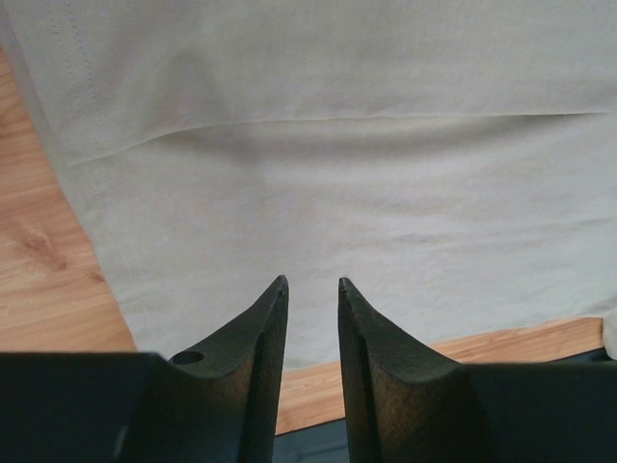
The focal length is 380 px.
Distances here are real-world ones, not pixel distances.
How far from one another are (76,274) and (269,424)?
0.183 meters

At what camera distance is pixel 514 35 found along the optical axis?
0.179 m

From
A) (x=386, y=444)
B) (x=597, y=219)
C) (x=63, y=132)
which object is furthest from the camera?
(x=597, y=219)

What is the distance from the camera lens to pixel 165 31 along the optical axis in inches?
5.99

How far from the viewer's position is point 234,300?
256 millimetres

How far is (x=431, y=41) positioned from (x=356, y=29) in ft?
0.123

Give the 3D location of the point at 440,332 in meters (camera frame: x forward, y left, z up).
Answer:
(0.329, -0.110, -0.086)

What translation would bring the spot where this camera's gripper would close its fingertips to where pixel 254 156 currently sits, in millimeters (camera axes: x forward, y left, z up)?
(45, 30, 60)

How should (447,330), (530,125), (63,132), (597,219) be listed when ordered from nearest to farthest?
(63,132)
(530,125)
(597,219)
(447,330)

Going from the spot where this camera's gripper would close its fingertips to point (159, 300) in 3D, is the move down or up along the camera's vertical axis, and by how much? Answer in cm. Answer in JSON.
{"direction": "down", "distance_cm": 2.2}

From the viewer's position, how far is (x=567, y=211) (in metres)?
0.264

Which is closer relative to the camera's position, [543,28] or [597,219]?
[543,28]

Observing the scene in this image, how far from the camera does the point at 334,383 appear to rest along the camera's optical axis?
347mm

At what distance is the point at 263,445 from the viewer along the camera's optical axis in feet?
0.261

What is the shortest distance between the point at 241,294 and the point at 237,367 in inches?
7.63

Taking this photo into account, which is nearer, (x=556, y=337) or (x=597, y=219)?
(x=597, y=219)

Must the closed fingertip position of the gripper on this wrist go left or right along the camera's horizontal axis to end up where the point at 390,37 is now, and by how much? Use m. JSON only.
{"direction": "right", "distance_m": 0.036}

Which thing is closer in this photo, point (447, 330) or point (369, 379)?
point (369, 379)

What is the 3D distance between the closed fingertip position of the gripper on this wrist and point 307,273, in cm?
10.4

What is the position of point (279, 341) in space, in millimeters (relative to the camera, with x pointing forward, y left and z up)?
(107, 10, -31)

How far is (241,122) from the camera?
182 millimetres

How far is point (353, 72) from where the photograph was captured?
0.177 m

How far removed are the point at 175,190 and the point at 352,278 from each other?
0.131m

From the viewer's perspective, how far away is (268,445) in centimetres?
8.7

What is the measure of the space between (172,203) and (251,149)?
0.172 ft

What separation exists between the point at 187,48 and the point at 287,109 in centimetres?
5.1

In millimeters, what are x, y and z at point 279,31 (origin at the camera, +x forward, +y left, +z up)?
(160, 15, 87)
